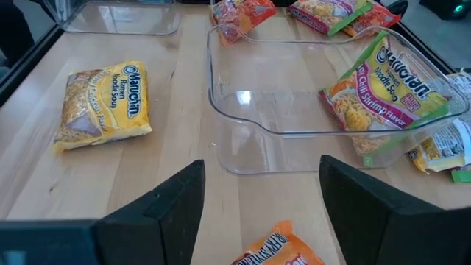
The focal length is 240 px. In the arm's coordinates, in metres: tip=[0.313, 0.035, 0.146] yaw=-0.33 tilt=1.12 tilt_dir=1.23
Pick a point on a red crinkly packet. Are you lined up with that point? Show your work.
Red crinkly packet: at (269, 250)
Spot straight below the gripper: (242, 257)
Offset right in the picture ≈ 0.023 m
Offset up in the picture ≈ 0.005 m
Picture right, in the arm's axes = (cos(yaw), sin(yaw)) = (cos(-0.33), sin(-0.33)) = (0.946, -0.324)
Picture up, in the arm's axes = (-sin(yaw), cos(yaw)) = (0.324, 0.946)
Move = offset right × picture right + offset up × picture up = 0.023 × (0.946, -0.324) + 0.005 × (0.324, 0.946) = (0.023, -0.003) m
Goal = tip + move = (0.313, 0.035) + (0.023, -0.003) = (0.336, 0.032) m
Distance to move = √(0.023² + (-0.003)²) = 0.023 m
Lined up (within 0.02 m)? 0.023 ≥ 0.02, so no
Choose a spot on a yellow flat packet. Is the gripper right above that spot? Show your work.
Yellow flat packet: at (103, 107)
Spot straight below the gripper: (242, 257)
Offset right in the picture ≈ -0.168 m
Offset up in the picture ≈ 0.159 m
Picture right, in the arm's axes = (cos(yaw), sin(yaw)) = (cos(-0.33), sin(-0.33)) = (0.946, -0.324)
Picture up, in the arm's axes = (-sin(yaw), cos(yaw)) = (0.324, 0.946)
Move = offset right × picture right + offset up × picture up = -0.168 × (0.946, -0.324) + 0.159 × (0.324, 0.946) = (-0.107, 0.205) m
Goal = tip + move = (0.313, 0.035) + (-0.107, 0.205) = (0.206, 0.240) m
Distance to move = √((-0.107)² + 0.205²) = 0.231 m
Lined up (within 0.02 m)? 0.231 ≥ 0.02, so no
